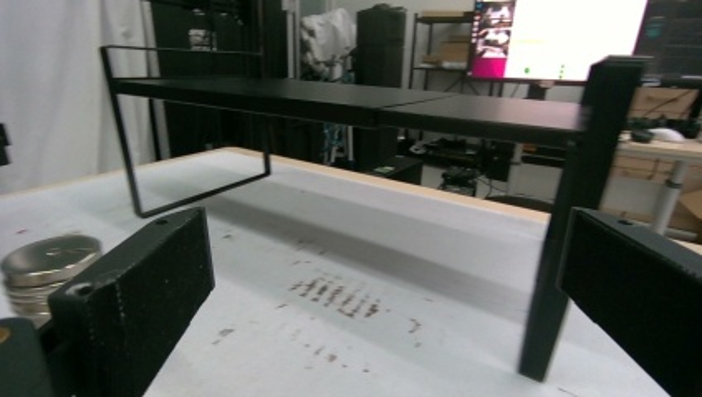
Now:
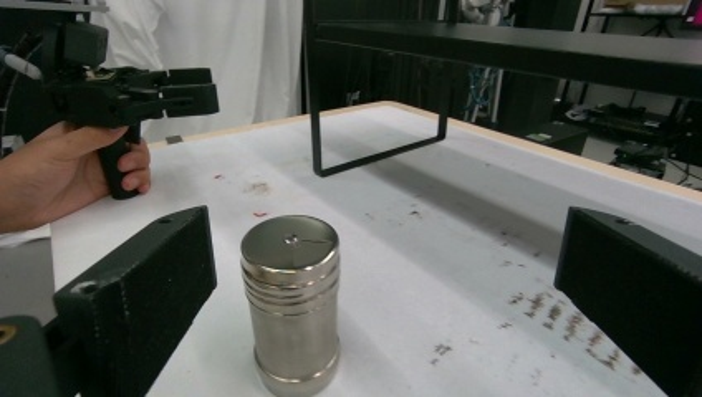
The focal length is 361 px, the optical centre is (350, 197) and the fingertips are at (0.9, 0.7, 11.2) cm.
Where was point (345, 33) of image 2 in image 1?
[142, 88]
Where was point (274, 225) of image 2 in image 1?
[39, 245]
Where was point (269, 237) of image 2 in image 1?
[31, 253]
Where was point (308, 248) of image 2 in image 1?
[68, 255]
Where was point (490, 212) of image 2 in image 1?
[293, 227]
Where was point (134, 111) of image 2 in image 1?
out of view
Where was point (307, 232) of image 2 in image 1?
[72, 245]
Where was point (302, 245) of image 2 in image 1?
[62, 254]
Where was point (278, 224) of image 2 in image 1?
[45, 243]
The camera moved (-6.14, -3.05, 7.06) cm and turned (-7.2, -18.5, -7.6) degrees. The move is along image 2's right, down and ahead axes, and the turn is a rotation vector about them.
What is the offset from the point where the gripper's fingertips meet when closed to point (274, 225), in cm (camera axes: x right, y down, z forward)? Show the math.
Match in image 1: (39, 245)
Lens distortion: small
Without the rotation = (39, 245) rotated by (7.2, 18.5, 7.6) degrees = (202, 168)
Shift in x = 202 - 274 = -72 px
Pixels from centre = 202 - 350 = -148 px
Depth = (focal length × move right - pixels from centre × move ahead) / shift = (361 × (-6.14) - (-148) × 7.06) / (-72) = (-2216.54 - (-1044.88)) / (-72) = -1171.66 / (-72) = 16.3 cm
Right of the camera = (x - centre x) × depth / focal length = (274 - 350) × 16.3 / 361 = -3.4 cm
Down from the camera = (y - centre y) × depth / focal length = (225 - 197) × 16.3 / 361 = 1.3 cm
From the fingertips = (right, down, depth) - fingertips = (-3.4, 1.3, 16.3) - (0.9, 0.7, 11.2) = (-4.3, 0.6, 5.1) cm
Between the fingers? no
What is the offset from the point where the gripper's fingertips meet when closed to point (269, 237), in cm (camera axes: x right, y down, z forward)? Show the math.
Match in image 1: (31, 253)
Lens distortion: small
Without the rotation = (31, 253) rotated by (7.2, 18.5, 7.6) degrees = (197, 173)
Shift in x = 197 - 269 = -72 px
Pixels from centre = 197 - 350 = -153 px
Depth = (focal length × move right - pixels from centre × move ahead) / shift = (361 × (-6.14) - (-153) × 7.06) / (-72) = (-2216.54 - (-1080.18)) / (-72) = -1136.36 / (-72) = 15.8 cm
Right of the camera = (x - centre x) × depth / focal length = (269 - 350) × 15.8 / 361 = -3.5 cm
Down from the camera = (y - centre y) × depth / focal length = (237 - 197) × 15.8 / 361 = 1.8 cm
From the fingertips = (right, down, depth) - fingertips = (-3.5, 1.8, 15.8) - (0.9, 0.7, 11.2) = (-4.4, 1.1, 4.6) cm
Between the fingers? no
